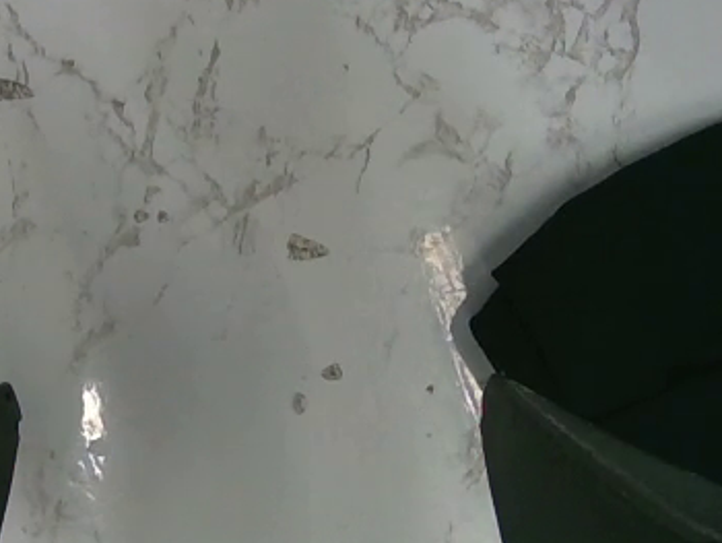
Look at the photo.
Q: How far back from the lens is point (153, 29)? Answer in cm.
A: About 20.4 cm.
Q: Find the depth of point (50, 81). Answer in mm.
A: About 198 mm.
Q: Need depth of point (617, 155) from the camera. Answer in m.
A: About 0.233 m from the camera.
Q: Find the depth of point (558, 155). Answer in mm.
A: That's 229 mm.
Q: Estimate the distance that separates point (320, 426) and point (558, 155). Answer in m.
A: 0.097 m or so.
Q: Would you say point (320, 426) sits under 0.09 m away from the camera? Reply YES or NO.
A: NO.
